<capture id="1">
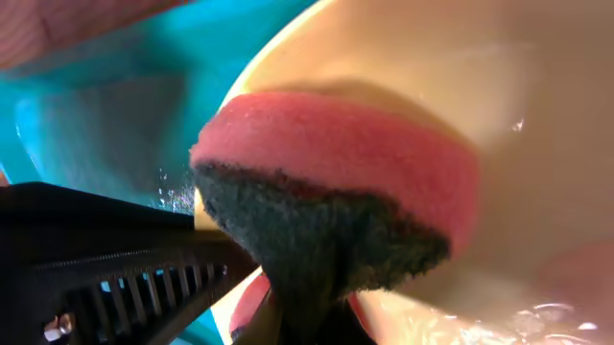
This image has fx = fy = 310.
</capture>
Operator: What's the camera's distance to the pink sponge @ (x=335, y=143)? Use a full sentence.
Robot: The pink sponge @ (x=335, y=143) appears at a camera distance of 0.071 m.
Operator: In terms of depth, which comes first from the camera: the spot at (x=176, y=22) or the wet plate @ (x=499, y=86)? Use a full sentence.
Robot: Of the spot at (x=176, y=22) and the wet plate @ (x=499, y=86), the camera is closer to the wet plate @ (x=499, y=86).
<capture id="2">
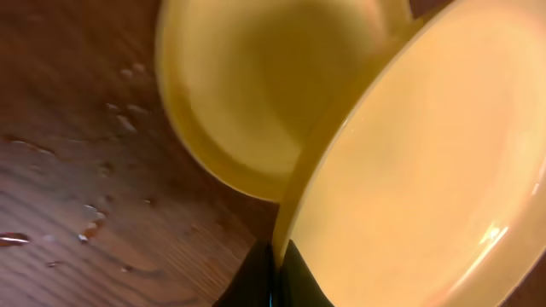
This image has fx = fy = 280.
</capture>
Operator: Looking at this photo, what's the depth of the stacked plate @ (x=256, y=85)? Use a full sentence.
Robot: Looking through the camera, the stacked plate @ (x=256, y=85) is about 0.190 m away.
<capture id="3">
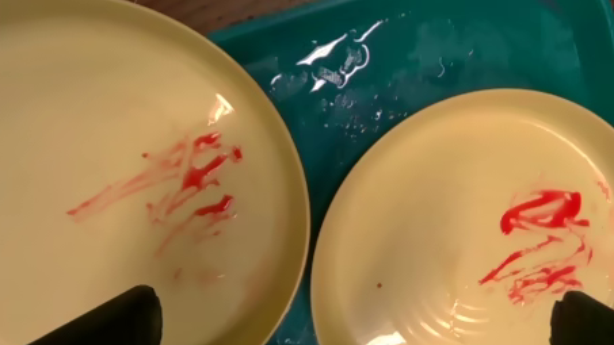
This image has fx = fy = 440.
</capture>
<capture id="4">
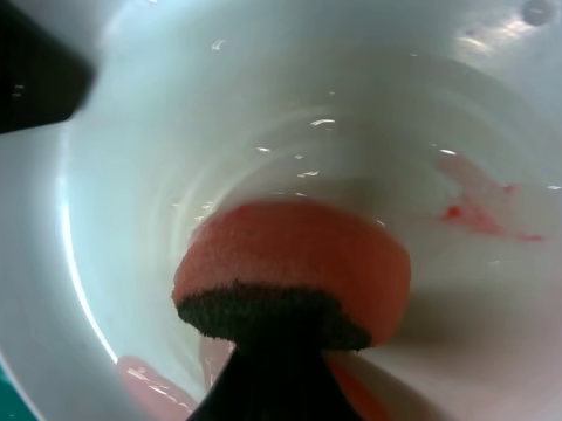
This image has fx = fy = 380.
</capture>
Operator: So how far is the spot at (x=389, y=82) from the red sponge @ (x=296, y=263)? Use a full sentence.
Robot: The estimated distance from the red sponge @ (x=296, y=263) to the spot at (x=389, y=82) is 0.041 m.
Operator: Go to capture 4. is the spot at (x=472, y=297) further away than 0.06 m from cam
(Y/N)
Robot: Y
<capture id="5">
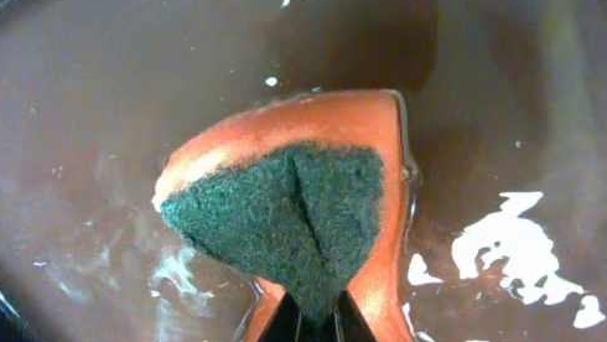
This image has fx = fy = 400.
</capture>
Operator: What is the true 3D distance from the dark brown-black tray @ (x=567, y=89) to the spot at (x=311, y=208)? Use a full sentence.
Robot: The real-world distance between the dark brown-black tray @ (x=567, y=89) and the spot at (x=311, y=208) is approximately 0.062 m.
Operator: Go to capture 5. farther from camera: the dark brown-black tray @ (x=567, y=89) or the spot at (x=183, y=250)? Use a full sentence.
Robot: Out of the dark brown-black tray @ (x=567, y=89) and the spot at (x=183, y=250), the one further from the camera is the spot at (x=183, y=250).
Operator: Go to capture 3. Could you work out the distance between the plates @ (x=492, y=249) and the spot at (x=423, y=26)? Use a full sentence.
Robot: A straight line from the plates @ (x=492, y=249) to the spot at (x=423, y=26) would be 0.121 m long.
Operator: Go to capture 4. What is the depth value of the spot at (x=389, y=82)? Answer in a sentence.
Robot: The distance between the camera and the spot at (x=389, y=82) comes out to 0.076 m.
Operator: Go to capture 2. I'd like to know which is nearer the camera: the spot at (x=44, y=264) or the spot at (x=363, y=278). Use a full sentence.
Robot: Of the spot at (x=44, y=264) and the spot at (x=363, y=278), the shallower in depth is the spot at (x=363, y=278).
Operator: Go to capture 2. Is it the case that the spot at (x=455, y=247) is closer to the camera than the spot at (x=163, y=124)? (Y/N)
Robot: Y
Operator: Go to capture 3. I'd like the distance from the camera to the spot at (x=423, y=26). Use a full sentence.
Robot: The camera sees the spot at (x=423, y=26) at a depth of 0.210 m.
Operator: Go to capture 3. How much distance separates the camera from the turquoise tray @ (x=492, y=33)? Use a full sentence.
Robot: Looking through the camera, the turquoise tray @ (x=492, y=33) is about 0.211 m away.
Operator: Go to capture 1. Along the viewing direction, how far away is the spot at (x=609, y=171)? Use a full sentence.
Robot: The spot at (x=609, y=171) lies at roughly 0.064 m from the camera.
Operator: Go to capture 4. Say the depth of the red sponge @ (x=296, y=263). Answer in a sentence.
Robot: The distance between the camera and the red sponge @ (x=296, y=263) comes out to 0.080 m.
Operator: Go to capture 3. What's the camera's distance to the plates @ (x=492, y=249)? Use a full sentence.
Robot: The photo places the plates @ (x=492, y=249) at a depth of 0.224 m.
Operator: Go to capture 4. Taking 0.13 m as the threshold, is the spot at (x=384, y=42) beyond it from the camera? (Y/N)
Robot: N
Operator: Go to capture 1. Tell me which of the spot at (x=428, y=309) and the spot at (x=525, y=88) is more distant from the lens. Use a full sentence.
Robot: For the spot at (x=428, y=309) versus the spot at (x=525, y=88), the deeper object is the spot at (x=428, y=309).
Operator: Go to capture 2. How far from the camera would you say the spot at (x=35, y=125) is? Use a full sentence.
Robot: The range from the camera to the spot at (x=35, y=125) is 0.156 m.
